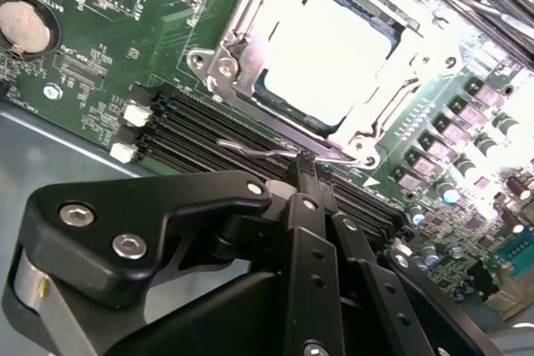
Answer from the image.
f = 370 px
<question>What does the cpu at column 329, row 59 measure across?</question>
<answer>4.5 cm</answer>
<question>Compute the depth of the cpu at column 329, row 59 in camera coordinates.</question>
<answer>15.1 cm</answer>
